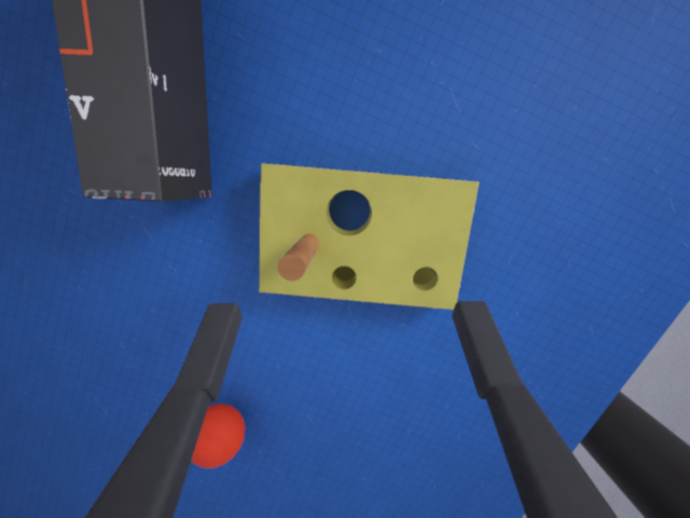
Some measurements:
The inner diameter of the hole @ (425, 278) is 16 millimeters.
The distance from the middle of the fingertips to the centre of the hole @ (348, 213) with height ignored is 19 millimeters.
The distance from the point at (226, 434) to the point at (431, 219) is 208 millimeters.
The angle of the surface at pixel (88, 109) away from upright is 90 degrees.
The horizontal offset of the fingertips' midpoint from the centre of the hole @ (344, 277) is 24 millimeters.
